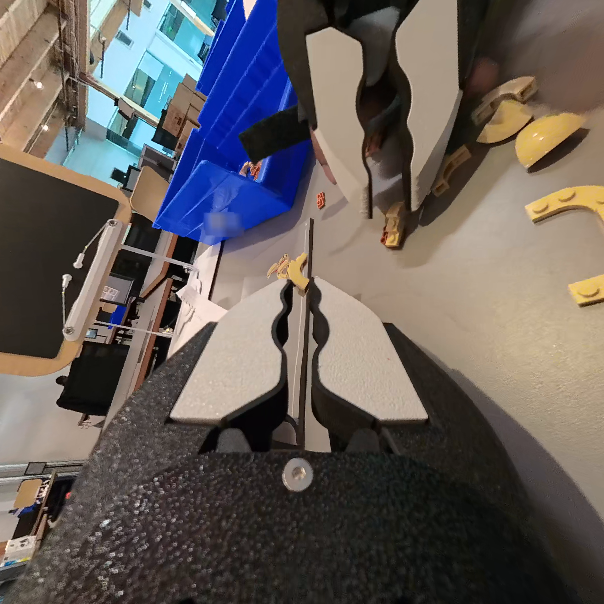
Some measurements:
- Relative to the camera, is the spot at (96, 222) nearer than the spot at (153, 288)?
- Yes.
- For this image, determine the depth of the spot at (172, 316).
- The camera is 1.58 m from the spot at (172, 316).
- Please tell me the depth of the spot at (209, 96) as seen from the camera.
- Approximately 0.40 m.
